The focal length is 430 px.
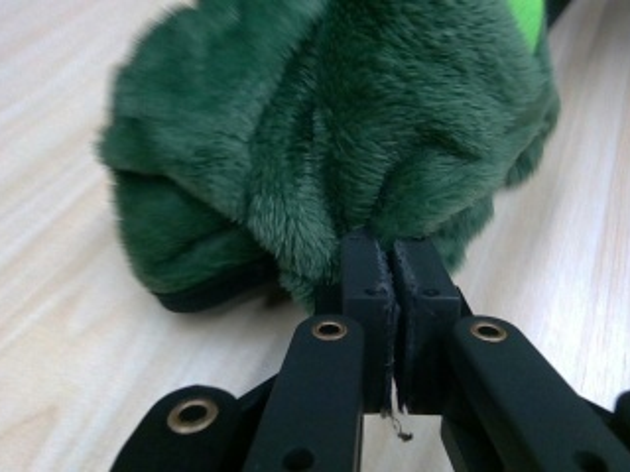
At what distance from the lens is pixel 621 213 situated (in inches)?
5.80

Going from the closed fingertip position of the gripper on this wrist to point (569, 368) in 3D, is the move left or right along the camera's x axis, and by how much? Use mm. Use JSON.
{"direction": "right", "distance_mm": 57}

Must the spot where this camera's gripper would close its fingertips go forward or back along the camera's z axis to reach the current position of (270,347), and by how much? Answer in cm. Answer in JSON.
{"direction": "forward", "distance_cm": 1.9}

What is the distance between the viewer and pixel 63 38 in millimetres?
245

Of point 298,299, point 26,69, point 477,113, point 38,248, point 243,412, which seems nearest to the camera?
point 243,412

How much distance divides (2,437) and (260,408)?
0.341 ft

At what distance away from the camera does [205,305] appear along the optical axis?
0.14m

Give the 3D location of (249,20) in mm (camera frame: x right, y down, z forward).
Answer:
(-18, -59, 118)

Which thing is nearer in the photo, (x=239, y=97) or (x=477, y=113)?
(x=477, y=113)

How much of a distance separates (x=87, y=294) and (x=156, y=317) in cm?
2.7

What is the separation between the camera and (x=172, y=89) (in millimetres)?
118

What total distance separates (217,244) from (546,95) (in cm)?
9.2

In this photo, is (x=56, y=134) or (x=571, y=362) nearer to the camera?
(x=571, y=362)

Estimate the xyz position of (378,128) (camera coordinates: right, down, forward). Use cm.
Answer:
(1.5, -2.4, 9.6)

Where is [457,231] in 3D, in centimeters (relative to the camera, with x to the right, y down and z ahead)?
(3.7, -0.1, 10.9)

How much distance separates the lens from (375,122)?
9.9 centimetres

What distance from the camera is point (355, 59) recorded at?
10.9 centimetres

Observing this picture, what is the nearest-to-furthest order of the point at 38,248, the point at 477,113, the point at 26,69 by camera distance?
1. the point at 477,113
2. the point at 38,248
3. the point at 26,69

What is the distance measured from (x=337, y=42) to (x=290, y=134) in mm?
27

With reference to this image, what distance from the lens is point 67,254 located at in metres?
0.16

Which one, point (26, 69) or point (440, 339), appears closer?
point (440, 339)

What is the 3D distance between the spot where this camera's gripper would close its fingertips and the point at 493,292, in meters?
0.05

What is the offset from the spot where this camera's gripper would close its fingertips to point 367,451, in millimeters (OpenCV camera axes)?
(-4, 50, 0)

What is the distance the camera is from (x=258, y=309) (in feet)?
0.46

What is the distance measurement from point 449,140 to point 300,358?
5.5cm

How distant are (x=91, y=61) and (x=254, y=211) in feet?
0.56

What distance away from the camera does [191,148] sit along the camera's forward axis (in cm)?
11.3
